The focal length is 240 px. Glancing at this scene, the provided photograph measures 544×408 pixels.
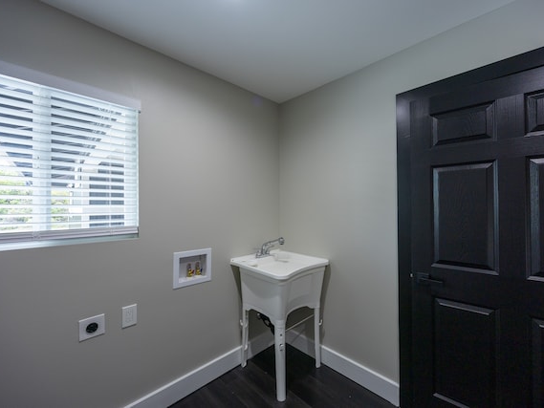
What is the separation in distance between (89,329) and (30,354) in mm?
235

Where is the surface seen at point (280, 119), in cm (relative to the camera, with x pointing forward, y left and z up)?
(246, -9, 88)

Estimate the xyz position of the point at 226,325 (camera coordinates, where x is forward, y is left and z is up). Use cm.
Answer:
(197, 38, -101)

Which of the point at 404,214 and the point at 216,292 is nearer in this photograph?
the point at 404,214

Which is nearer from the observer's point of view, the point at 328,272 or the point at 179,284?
the point at 179,284

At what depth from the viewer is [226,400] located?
165 centimetres

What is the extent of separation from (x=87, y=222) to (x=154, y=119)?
0.76 metres

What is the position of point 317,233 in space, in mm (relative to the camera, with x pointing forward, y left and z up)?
(2106, -416, -266)

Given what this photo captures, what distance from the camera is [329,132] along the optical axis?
6.61 feet

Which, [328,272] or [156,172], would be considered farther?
[328,272]

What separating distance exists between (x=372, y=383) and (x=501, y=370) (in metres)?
0.83

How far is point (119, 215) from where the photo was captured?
4.91ft

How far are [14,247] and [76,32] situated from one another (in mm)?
1187

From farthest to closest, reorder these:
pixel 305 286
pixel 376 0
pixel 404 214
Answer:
1. pixel 305 286
2. pixel 404 214
3. pixel 376 0

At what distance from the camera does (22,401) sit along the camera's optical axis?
46.8 inches

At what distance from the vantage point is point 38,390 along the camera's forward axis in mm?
1225

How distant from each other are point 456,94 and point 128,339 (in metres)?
2.44

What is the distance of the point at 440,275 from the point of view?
4.47 ft

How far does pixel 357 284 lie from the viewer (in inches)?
71.6

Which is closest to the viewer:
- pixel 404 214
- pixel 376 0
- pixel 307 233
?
pixel 376 0

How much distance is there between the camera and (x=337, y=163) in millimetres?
1949

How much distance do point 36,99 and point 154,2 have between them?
0.79 meters

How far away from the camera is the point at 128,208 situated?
5.01ft
